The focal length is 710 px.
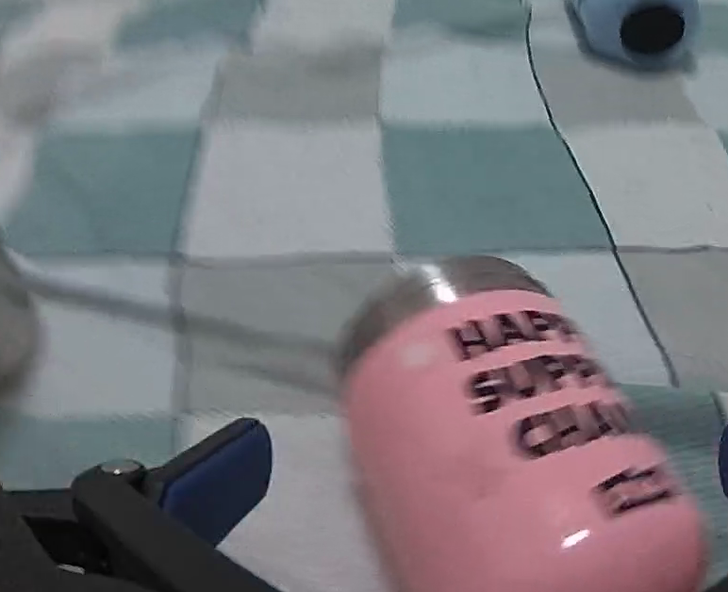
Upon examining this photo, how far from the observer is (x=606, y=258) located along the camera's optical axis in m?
0.313

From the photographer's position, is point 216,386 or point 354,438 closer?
point 354,438

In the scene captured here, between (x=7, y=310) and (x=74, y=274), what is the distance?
0.158 feet

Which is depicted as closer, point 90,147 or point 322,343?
point 322,343

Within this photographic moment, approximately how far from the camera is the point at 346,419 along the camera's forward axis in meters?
0.212

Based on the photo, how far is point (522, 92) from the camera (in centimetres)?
41.2

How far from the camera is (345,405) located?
0.212m

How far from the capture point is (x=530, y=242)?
320mm

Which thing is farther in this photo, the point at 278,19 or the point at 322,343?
the point at 278,19

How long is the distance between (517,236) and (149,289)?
0.555ft

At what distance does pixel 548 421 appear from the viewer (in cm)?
16.8

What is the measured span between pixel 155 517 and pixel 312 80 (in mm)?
362

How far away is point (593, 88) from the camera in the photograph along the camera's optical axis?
0.419 m

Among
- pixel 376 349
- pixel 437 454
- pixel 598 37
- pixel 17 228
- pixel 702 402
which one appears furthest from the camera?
pixel 598 37

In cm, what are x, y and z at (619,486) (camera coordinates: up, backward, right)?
(-4.6, -15.5, 5.9)

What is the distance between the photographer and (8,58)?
43.9 centimetres

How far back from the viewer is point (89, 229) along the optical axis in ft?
1.072

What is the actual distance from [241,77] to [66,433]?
0.249m

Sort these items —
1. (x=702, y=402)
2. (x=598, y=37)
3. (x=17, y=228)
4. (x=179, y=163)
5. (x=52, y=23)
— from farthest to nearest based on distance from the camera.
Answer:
1. (x=52, y=23)
2. (x=598, y=37)
3. (x=179, y=163)
4. (x=17, y=228)
5. (x=702, y=402)

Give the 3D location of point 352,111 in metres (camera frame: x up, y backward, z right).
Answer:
(0.104, -0.392, -0.008)

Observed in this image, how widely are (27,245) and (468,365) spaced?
24.0cm

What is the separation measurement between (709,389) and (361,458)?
14.8 cm

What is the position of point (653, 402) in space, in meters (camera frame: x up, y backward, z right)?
(-0.041, -0.244, 0.106)
